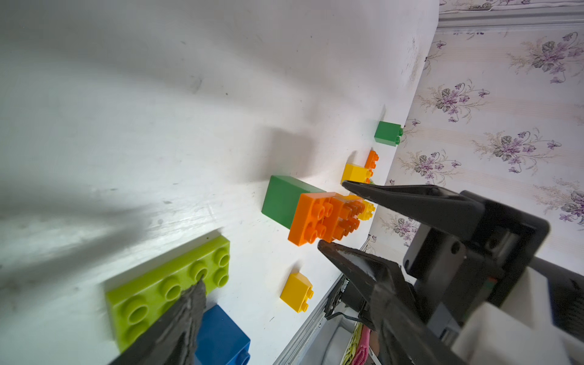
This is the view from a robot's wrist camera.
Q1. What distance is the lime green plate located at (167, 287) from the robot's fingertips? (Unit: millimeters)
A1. 63 millimeters

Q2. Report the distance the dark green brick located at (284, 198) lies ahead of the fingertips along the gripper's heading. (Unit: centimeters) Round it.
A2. 8 centimeters

